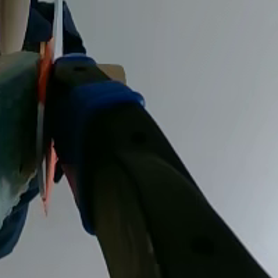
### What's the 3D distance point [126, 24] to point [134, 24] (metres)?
0.014 m

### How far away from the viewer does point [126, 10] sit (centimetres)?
108.6 cm

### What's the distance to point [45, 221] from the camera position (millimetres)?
1607 mm

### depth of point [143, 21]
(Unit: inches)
43.5 in

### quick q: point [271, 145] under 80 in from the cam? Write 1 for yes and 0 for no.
1

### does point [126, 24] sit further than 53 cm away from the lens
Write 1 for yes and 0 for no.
1

